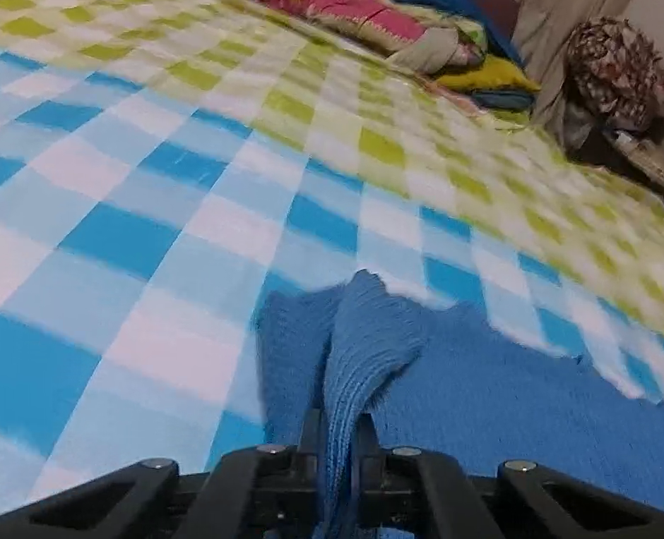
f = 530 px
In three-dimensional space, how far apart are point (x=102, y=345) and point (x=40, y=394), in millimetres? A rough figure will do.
39 millimetres
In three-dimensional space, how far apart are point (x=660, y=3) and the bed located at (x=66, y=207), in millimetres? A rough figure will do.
2459 millimetres
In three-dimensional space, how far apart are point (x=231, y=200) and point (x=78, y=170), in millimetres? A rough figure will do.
106 millimetres
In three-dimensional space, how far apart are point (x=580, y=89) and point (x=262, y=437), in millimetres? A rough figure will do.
1931 millimetres
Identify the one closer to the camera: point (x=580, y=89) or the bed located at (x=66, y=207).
the bed located at (x=66, y=207)
